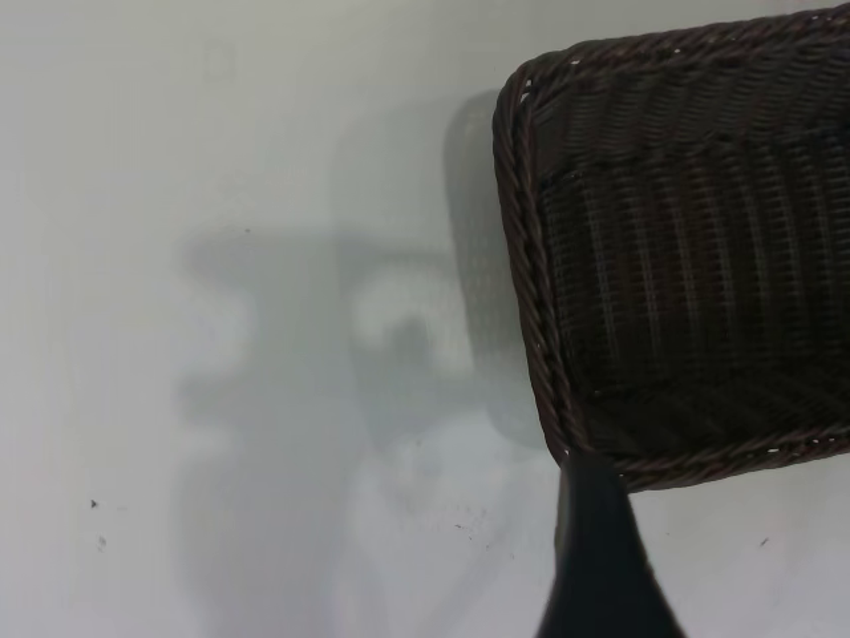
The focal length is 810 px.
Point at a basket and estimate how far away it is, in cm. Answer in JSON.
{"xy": [691, 266], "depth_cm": 45.7}
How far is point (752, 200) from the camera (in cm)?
46.1
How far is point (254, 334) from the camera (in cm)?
44.4
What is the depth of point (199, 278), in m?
0.440
